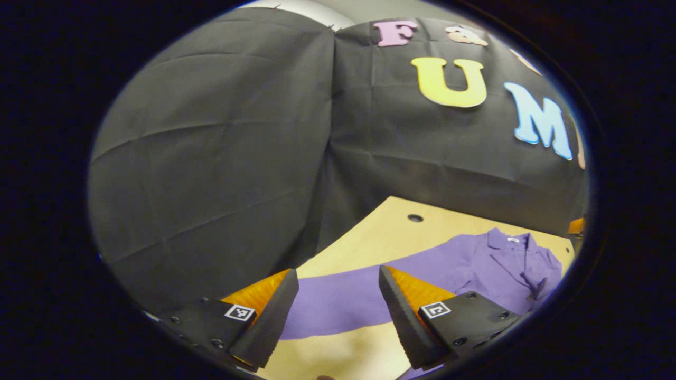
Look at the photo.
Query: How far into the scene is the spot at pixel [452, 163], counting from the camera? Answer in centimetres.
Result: Roughly 60 centimetres from the viewpoint.
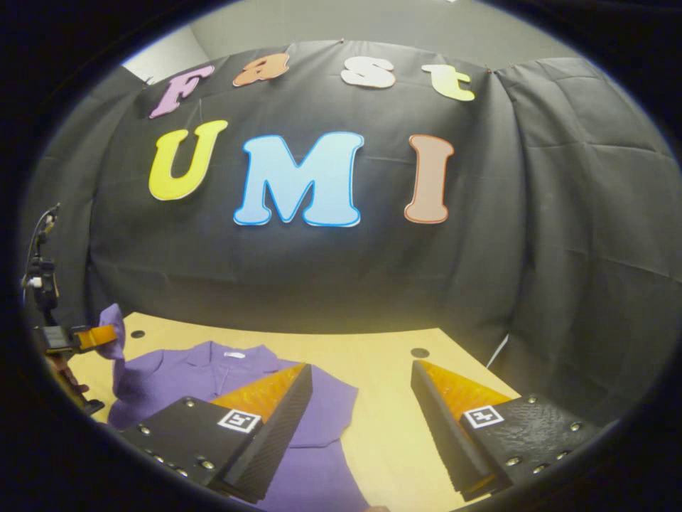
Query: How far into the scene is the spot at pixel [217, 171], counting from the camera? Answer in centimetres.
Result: Roughly 55 centimetres from the viewpoint.
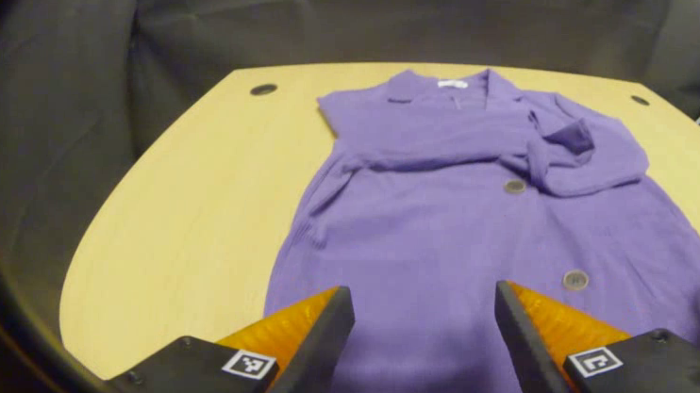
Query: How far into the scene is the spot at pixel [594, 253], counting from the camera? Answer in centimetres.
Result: Roughly 21 centimetres from the viewpoint.
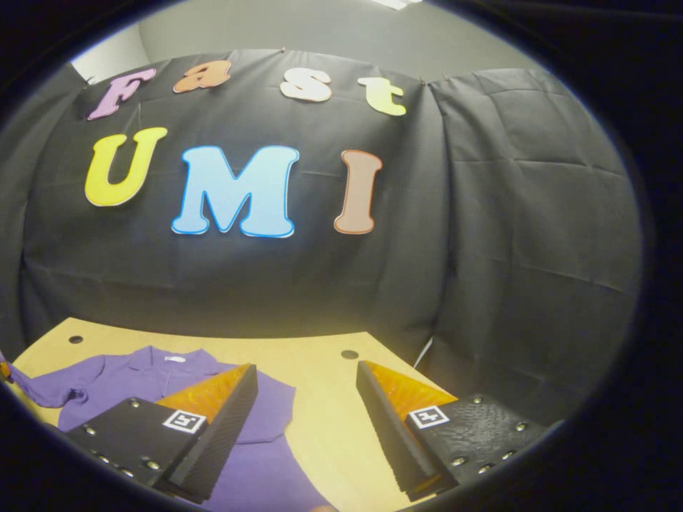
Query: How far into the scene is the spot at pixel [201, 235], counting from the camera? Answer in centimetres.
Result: Roughly 52 centimetres from the viewpoint.
